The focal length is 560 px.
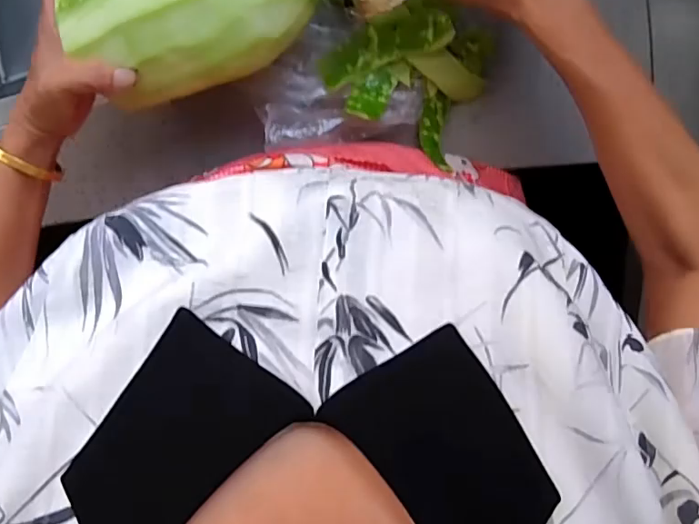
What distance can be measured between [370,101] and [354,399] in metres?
0.270

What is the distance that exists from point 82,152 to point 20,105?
0.131m

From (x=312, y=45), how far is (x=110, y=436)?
1.091 ft

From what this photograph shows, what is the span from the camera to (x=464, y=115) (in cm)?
42.7

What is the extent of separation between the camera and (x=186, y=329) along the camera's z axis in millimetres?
196

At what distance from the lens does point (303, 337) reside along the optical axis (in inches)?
8.03

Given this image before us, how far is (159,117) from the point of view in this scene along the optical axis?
431 millimetres

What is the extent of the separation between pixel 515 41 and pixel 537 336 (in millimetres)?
278

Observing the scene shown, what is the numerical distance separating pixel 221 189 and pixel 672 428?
207mm

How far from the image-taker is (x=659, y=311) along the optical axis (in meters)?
0.314

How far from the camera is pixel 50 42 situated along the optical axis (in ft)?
0.991

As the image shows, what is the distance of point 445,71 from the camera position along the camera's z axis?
1.291 ft

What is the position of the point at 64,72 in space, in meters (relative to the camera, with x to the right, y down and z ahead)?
(-0.169, -0.117, 0.296)

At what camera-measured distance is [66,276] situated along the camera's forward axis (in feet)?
0.685

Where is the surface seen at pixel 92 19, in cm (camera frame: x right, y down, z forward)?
(-14.9, -14.8, 29.0)

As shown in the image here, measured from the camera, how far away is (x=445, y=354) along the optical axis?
0.195 m

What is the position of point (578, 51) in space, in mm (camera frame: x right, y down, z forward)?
(138, -122, 296)
